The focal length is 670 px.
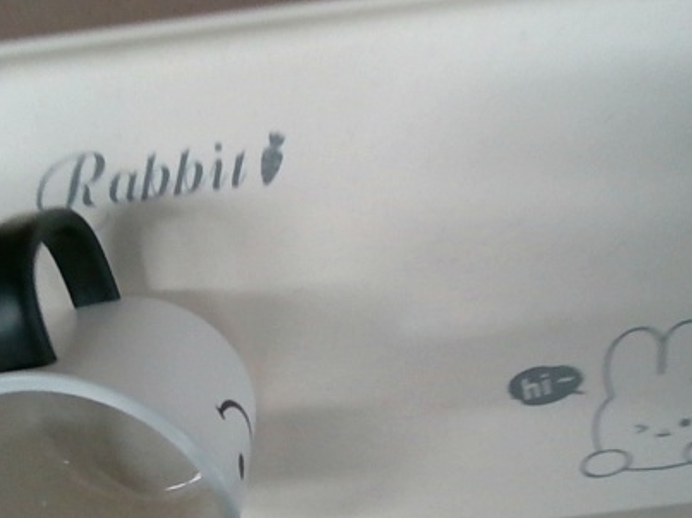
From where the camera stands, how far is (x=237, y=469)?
0.561 ft

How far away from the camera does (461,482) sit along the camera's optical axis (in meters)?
0.258

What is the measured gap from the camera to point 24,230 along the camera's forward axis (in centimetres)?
17.1

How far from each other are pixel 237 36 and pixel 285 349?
0.350ft

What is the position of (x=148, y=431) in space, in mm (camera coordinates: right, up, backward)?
(-74, -64, -242)

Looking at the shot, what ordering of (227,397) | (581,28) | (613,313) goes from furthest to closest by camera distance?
1. (613,313)
2. (581,28)
3. (227,397)

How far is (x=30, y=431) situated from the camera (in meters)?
0.229

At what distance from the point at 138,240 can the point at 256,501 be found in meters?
0.112

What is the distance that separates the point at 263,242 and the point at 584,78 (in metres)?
0.119

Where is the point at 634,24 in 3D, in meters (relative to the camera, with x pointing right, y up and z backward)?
(0.092, 0.074, -0.221)

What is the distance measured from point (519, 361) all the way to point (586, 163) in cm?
7.4

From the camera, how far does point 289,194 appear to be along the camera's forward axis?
0.228 meters

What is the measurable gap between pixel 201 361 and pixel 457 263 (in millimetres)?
95

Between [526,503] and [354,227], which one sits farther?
[526,503]

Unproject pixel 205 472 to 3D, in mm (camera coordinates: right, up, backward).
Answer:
(-34, -52, -156)

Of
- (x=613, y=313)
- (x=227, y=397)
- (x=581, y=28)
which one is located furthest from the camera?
(x=613, y=313)

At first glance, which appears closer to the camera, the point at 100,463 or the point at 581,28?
the point at 581,28

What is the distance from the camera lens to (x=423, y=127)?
0.225m

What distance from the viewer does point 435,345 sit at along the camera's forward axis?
0.244 metres

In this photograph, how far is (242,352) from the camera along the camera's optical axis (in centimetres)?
24.1

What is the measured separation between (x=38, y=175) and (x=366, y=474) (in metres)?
0.161

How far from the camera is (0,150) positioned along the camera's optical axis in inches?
8.68
